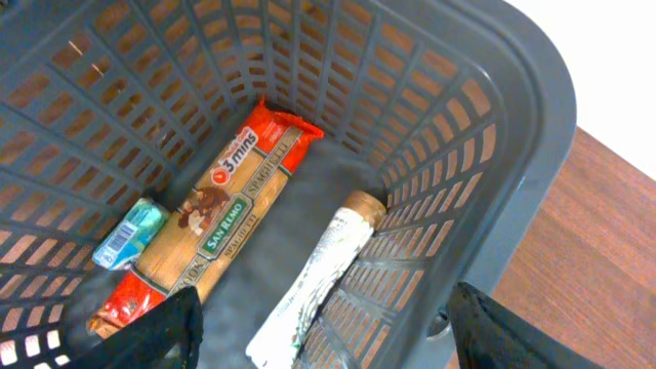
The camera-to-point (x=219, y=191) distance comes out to 369 mm.
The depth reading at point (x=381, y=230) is 351 mm.
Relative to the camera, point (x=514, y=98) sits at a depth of 189 mm.
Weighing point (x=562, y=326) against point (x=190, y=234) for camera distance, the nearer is point (x=190, y=234).
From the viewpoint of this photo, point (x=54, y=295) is 330 mm away.
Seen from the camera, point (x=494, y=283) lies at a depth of 147 mm.
